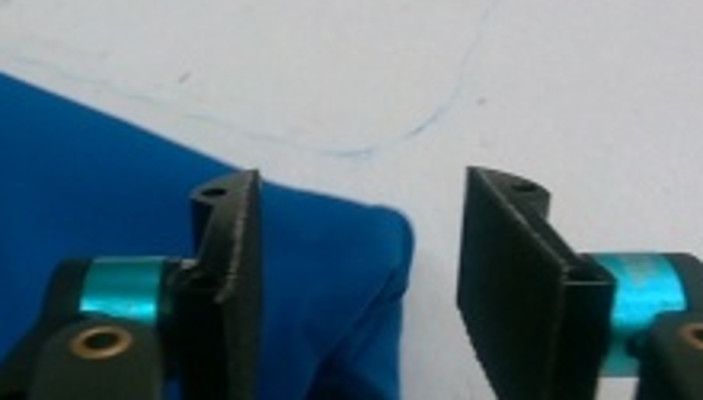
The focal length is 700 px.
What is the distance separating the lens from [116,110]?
196 mm

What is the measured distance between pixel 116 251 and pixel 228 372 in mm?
88

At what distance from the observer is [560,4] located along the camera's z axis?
228 mm

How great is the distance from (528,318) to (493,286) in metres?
0.013

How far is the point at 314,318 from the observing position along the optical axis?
0.454ft

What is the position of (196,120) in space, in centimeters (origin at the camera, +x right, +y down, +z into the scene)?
(-4.4, -2.2, 19.4)

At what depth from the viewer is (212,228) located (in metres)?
0.089

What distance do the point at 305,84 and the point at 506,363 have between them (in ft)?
0.413

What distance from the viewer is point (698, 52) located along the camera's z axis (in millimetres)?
216

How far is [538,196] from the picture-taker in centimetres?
10.2

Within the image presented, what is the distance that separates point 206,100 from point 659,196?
12.3 cm

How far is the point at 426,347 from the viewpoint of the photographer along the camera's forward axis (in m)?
0.151

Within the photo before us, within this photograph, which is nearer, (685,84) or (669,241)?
(669,241)

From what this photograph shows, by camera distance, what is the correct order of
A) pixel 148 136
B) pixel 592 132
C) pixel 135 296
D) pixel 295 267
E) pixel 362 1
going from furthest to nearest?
1. pixel 362 1
2. pixel 592 132
3. pixel 148 136
4. pixel 295 267
5. pixel 135 296

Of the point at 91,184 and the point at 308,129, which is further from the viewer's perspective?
the point at 308,129

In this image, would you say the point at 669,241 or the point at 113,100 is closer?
the point at 669,241

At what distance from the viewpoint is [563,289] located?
0.080 meters

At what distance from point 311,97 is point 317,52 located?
0.063 ft

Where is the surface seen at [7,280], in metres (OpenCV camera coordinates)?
(-0.079, 0.018, 0.152)

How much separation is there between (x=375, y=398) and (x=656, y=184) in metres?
0.098

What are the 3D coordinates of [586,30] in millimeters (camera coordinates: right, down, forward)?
(71, -51, 221)

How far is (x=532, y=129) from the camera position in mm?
195

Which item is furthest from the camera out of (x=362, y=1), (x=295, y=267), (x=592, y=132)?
(x=362, y=1)
